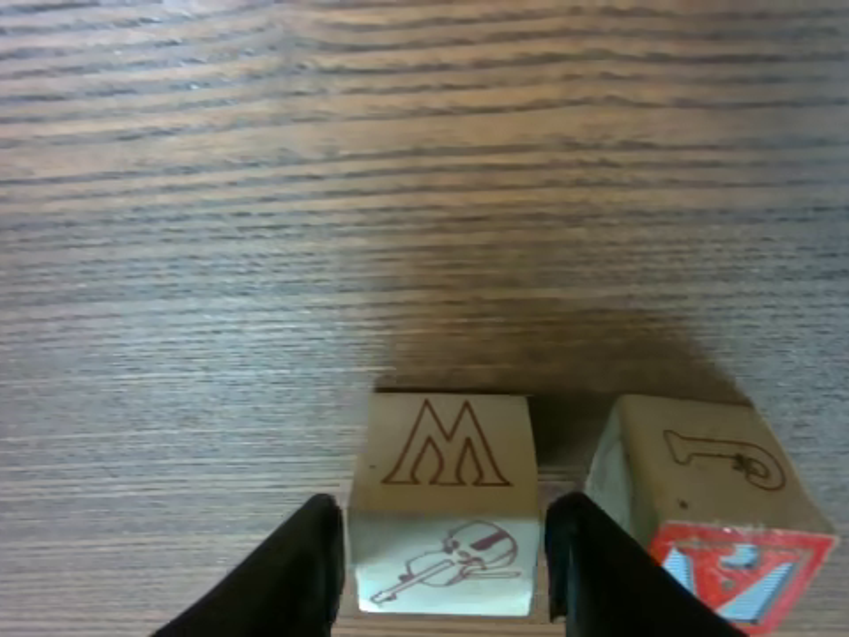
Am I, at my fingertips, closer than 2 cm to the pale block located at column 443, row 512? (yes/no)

Yes

